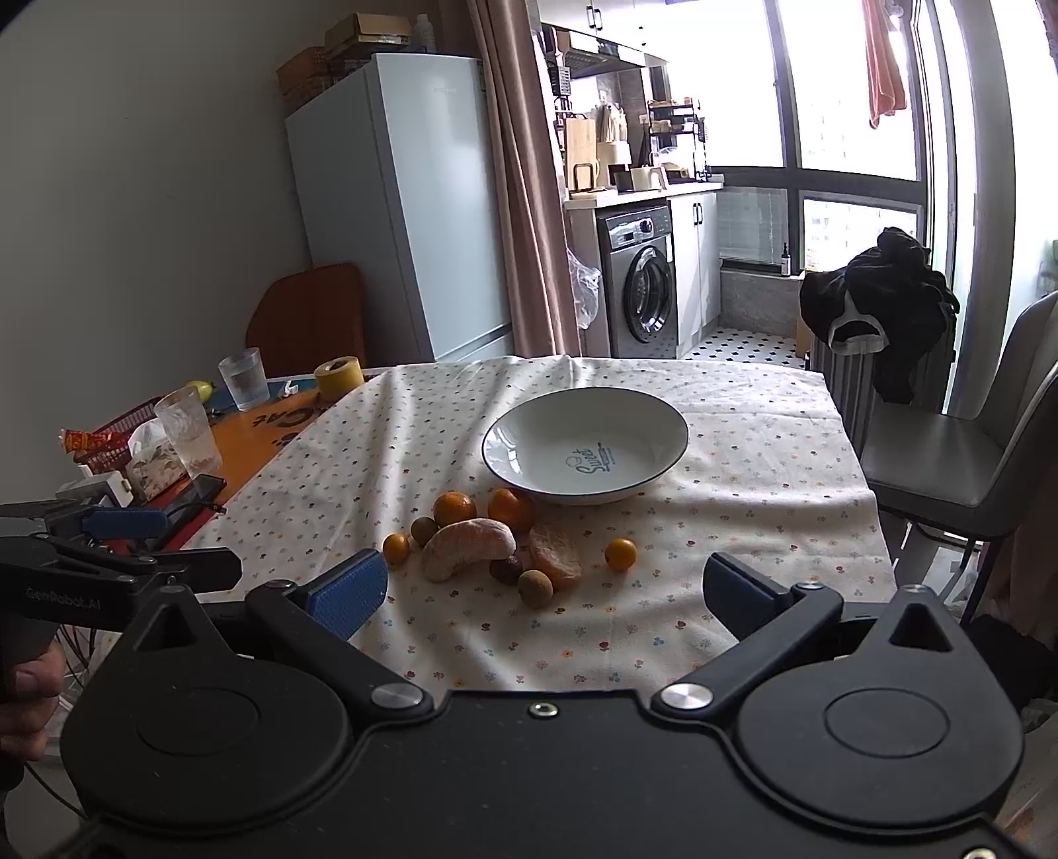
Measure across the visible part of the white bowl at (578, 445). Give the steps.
True size ≈ 20.7 cm
Edge pixels: (482, 446), (686, 446)
Size in the image = 686 − 482 = 204 px
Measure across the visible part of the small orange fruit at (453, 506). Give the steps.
True size ≈ 3.8 cm
Edge pixels: (433, 513), (473, 501)
Size in the image = √((473 − 433)² + (513 − 501)²) = 42 px
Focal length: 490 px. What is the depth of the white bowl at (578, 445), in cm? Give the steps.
Distance = focal length × true size / size in the image = 490 × 20.7 / 204 = 49.7 cm
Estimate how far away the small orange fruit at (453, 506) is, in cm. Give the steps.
Distance = focal length × true size / size in the image = 490 × 3.8 / 42 = 44.3 cm
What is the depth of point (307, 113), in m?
1.131
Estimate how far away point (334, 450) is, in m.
0.617
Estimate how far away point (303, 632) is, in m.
0.070
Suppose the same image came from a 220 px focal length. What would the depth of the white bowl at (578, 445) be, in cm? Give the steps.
Distance = focal length × true size / size in the image = 220 × 20.7 / 204 = 22.3 cm
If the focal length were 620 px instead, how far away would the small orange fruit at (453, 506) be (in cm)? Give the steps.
Distance = focal length × true size / size in the image = 620 × 3.8 / 42 = 56.1 cm
